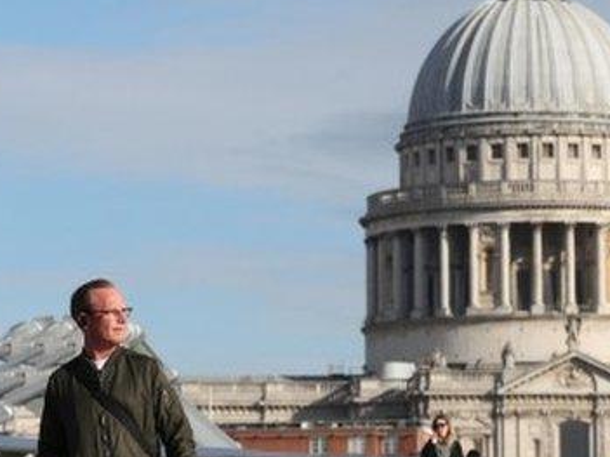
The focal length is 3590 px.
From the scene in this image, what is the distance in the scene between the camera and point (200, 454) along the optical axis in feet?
62.6

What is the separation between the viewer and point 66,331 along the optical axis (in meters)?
55.7

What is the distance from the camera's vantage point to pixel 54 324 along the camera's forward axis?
186ft

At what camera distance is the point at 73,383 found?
13.6m

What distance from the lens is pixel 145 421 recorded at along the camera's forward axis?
13.6 metres

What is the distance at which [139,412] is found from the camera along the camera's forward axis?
13573 millimetres
